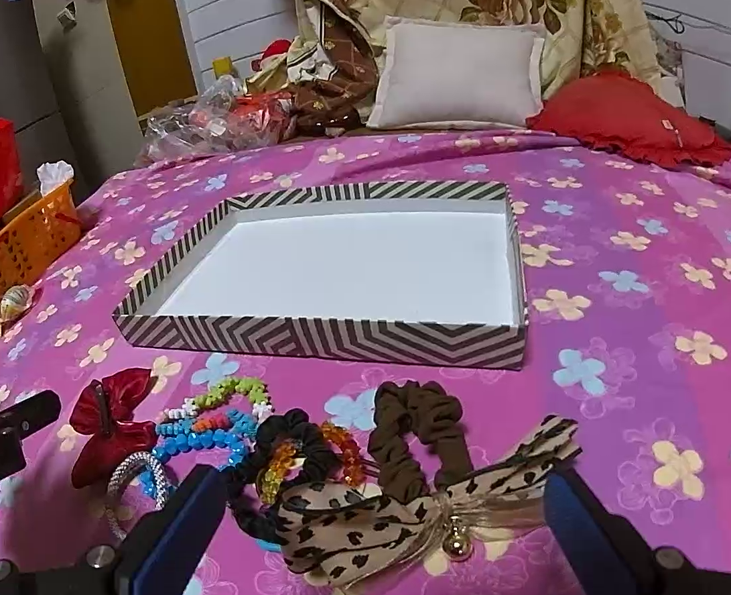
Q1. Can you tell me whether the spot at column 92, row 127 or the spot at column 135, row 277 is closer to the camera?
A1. The spot at column 135, row 277.

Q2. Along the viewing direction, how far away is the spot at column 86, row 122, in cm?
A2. 142.0cm.

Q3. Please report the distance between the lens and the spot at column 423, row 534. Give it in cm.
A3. 14.9cm.

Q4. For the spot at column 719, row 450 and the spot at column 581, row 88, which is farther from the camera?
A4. The spot at column 581, row 88.

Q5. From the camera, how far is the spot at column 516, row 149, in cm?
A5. 57.3cm.

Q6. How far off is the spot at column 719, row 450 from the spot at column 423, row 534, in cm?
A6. 17.9cm.

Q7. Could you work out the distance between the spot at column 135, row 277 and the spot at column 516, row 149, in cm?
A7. 55.8cm.

